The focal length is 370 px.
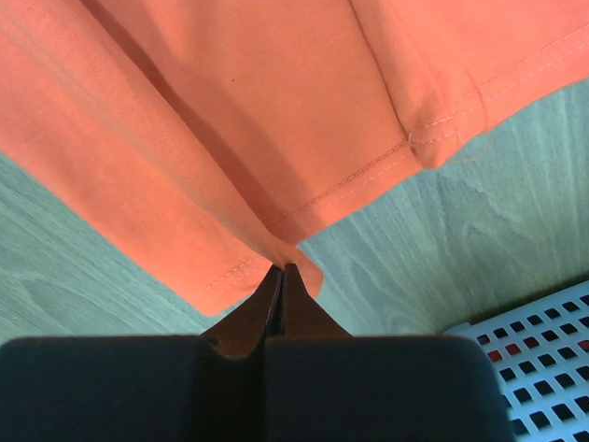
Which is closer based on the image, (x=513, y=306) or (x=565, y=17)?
(x=565, y=17)

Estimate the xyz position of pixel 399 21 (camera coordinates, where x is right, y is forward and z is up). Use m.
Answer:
(0.038, 0.132, 0.072)

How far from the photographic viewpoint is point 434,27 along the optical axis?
0.135 meters

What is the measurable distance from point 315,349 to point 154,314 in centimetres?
19.5

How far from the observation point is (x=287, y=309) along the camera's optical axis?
96 mm

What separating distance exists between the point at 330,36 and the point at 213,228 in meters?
0.098

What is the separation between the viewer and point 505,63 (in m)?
0.144

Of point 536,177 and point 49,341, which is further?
point 536,177

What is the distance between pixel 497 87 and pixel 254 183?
0.107 m

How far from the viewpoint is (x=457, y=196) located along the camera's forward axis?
0.603 ft

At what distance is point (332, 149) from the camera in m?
0.161

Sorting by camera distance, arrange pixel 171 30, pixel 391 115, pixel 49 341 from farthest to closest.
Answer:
pixel 391 115 > pixel 171 30 > pixel 49 341

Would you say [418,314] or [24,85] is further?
[418,314]

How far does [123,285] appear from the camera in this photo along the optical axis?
0.628 ft

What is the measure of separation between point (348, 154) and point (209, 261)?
87mm

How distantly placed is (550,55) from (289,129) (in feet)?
0.350

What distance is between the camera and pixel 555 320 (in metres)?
0.209

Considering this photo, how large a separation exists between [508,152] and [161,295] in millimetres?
189

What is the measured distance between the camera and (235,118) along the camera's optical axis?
148 millimetres

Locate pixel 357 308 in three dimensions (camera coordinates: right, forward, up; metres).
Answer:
(0.038, 0.223, -0.053)

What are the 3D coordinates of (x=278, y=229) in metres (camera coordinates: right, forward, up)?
(-0.008, 0.182, -0.004)

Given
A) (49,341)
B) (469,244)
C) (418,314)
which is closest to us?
(49,341)

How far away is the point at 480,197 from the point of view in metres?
0.186
